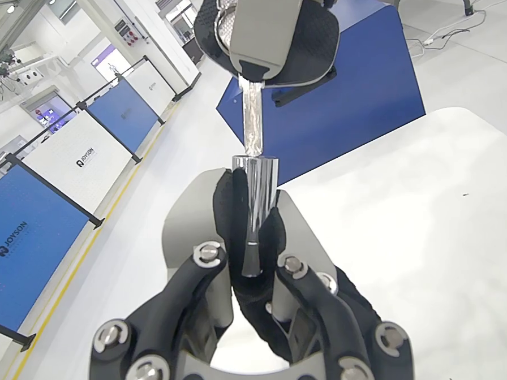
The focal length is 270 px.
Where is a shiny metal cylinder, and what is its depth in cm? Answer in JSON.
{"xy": [260, 171], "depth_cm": 11.2}
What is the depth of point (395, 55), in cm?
51.5
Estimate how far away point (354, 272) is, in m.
0.400
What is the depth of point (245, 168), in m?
0.112
